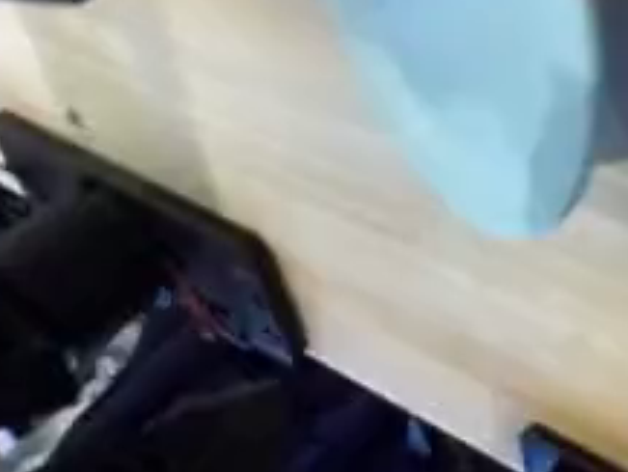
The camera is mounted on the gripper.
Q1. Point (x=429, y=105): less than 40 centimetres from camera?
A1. Yes.

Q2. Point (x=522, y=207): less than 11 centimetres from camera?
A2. No.

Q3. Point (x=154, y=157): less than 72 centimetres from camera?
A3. Yes.

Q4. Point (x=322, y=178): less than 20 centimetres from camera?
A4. No.

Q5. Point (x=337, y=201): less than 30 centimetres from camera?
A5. No.

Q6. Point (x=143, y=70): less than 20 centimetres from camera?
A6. No.

